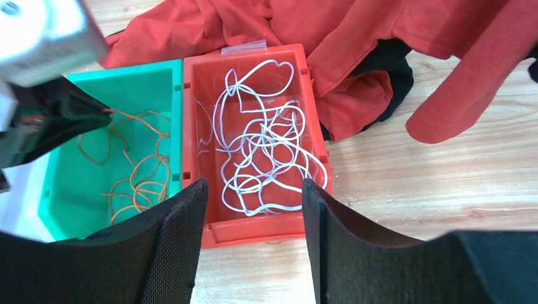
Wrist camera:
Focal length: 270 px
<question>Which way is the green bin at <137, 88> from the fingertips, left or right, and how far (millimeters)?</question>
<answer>133 millimeters left</answer>
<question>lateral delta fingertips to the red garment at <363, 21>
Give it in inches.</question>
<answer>2.7 inches right</answer>
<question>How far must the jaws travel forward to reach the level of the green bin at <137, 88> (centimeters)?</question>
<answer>15.6 centimeters</answer>
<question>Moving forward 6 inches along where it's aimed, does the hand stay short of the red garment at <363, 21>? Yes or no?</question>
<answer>No</answer>
